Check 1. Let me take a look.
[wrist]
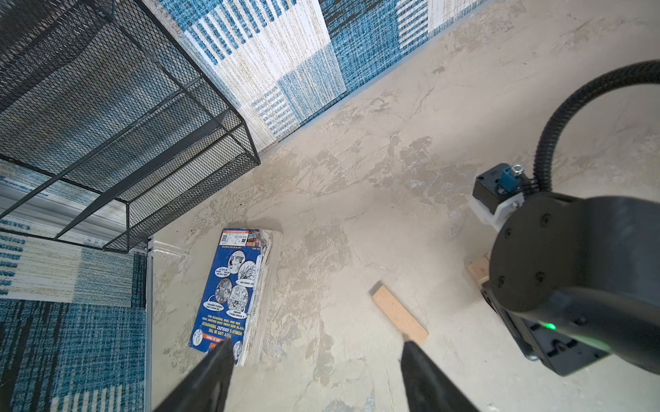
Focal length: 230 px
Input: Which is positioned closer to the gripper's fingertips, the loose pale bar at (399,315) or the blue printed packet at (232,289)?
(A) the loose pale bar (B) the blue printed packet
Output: A
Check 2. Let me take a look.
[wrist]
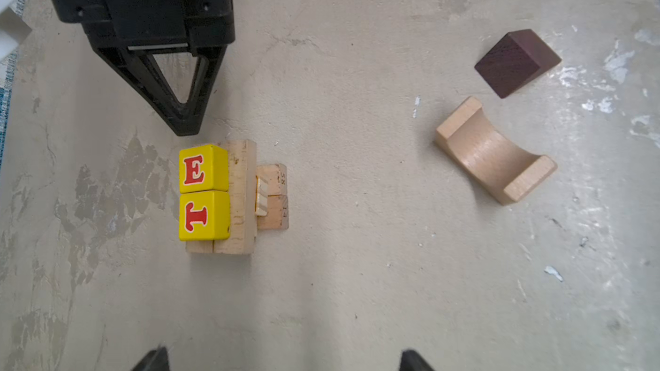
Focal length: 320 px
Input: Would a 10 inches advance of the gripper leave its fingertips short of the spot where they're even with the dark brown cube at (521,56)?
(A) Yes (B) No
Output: B
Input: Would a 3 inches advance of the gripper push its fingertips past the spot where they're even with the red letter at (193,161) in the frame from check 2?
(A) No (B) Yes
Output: A
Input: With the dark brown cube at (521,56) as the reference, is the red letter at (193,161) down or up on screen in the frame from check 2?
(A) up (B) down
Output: B
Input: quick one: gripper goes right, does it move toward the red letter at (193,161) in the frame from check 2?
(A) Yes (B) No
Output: B
